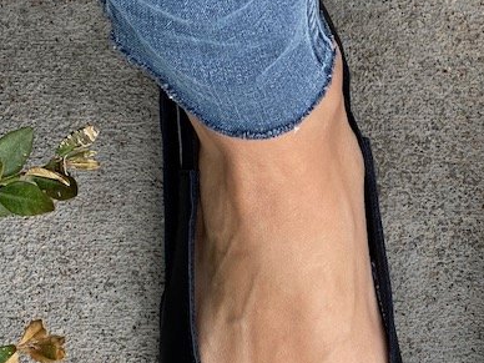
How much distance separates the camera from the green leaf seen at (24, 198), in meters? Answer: 0.440 m
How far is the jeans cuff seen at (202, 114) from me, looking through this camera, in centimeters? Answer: 46.3 cm
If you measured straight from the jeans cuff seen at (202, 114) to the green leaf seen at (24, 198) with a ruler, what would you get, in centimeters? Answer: 6.4 cm
